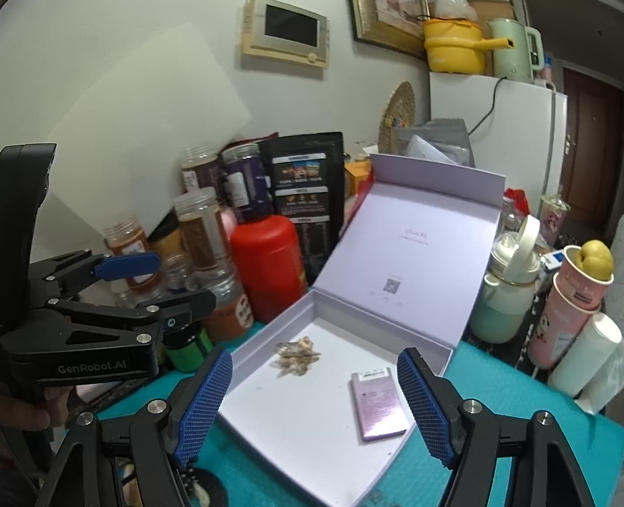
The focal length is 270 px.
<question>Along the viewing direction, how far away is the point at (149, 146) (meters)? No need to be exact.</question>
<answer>0.35 meters</answer>
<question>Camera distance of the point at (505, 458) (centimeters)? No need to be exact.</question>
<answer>18 centimeters</answer>
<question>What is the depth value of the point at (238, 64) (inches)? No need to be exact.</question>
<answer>18 inches</answer>
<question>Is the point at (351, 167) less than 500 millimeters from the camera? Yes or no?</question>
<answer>No</answer>
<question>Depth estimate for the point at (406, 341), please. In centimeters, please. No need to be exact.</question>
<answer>32 centimeters</answer>
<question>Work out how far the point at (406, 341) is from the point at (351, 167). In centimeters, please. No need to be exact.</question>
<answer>45 centimeters</answer>
